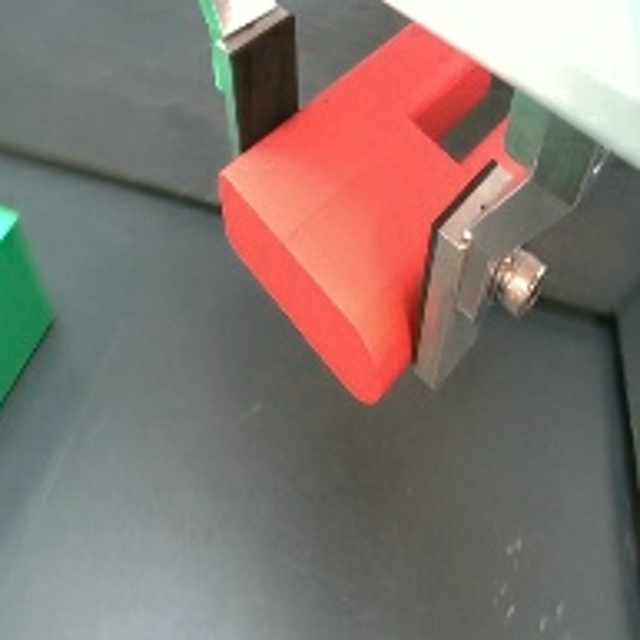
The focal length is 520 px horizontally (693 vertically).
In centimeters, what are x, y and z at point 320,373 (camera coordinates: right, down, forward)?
(0.0, 2.0, 25.4)

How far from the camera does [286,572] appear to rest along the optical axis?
20.4cm

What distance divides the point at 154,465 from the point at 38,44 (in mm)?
207

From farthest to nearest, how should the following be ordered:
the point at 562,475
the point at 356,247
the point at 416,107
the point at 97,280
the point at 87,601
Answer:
1. the point at 97,280
2. the point at 562,475
3. the point at 87,601
4. the point at 416,107
5. the point at 356,247

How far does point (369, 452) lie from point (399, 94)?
119 mm

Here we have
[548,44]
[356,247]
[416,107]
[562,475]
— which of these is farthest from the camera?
[562,475]

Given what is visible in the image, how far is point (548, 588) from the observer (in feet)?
0.678

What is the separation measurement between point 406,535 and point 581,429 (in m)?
0.100

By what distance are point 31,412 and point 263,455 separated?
0.349 ft

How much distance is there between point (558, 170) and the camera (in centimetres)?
9.7

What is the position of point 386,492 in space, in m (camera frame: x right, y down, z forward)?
(0.029, 0.057, 0.224)

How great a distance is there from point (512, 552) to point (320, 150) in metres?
0.149

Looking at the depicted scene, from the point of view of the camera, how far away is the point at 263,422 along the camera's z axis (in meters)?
0.237

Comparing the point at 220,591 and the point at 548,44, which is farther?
the point at 220,591

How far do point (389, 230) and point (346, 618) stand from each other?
0.387ft

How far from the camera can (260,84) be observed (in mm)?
153

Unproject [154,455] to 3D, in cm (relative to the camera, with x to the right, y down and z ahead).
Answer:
(-7.3, 4.5, 22.5)

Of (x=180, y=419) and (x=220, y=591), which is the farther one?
(x=180, y=419)

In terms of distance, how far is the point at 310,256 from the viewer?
0.139 m

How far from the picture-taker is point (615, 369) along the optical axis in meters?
0.267

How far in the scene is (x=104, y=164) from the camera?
30.5 cm

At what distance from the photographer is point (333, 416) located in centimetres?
24.2
